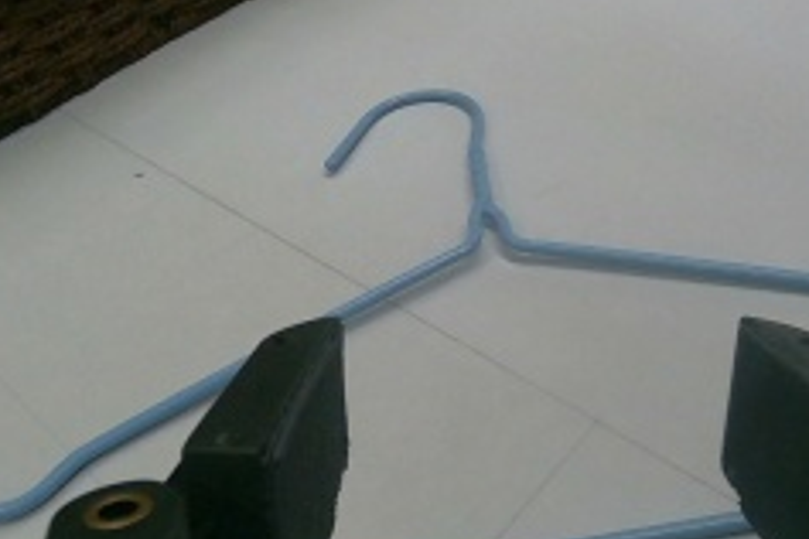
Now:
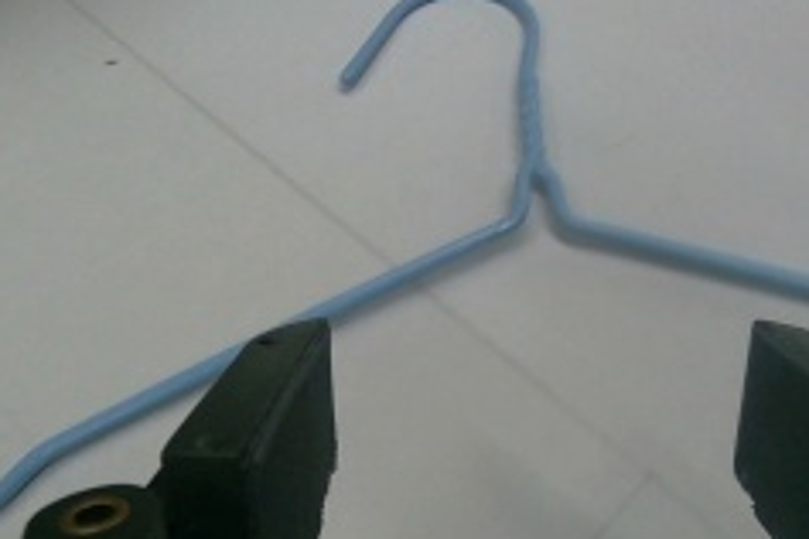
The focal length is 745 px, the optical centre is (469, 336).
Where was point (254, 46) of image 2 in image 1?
[254, 152]
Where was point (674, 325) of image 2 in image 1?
[607, 310]
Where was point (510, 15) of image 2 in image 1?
[459, 110]
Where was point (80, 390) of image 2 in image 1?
[112, 409]
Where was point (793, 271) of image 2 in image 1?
[701, 260]
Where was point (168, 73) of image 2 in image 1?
[185, 177]
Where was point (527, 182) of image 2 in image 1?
[478, 218]
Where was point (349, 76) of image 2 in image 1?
[332, 164]
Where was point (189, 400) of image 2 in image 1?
[206, 403]
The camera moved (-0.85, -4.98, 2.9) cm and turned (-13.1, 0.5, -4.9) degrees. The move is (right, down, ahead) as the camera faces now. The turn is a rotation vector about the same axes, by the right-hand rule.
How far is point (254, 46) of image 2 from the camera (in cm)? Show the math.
Same point in image 1: (254, 152)
Lens distortion: small
With the camera's turn undone = (254, 152) rotated by (13.1, -0.5, 4.9) degrees = (252, -64)
Disparity in y = -64 - 46 = -110 px
Pixels from centre = -64 - 336 = -400 px
Depth = (focal length * move down - pixels from centre * move ahead) / disparity = (745 * (-4.98) - (-400) * 2.9) / (-110) = (-3710.1 - (-1160)) / (-110) = -2550.1 / (-110) = 23.2 cm
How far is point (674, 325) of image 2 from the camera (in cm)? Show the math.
Same point in image 1: (607, 310)
Lens distortion: small
With the camera's turn undone = (607, 310) rotated by (13.1, -0.5, 4.9) degrees = (614, 148)
Disparity in y = 148 - 325 = -177 px
Pixels from centre = 148 - 336 = -188 px
Depth = (focal length * move down - pixels from centre * move ahead) / disparity = (745 * (-4.98) - (-188) * 2.9) / (-177) = (-3710.1 - (-545.2)) / (-177) = -3164.9 / (-177) = 17.9 cm
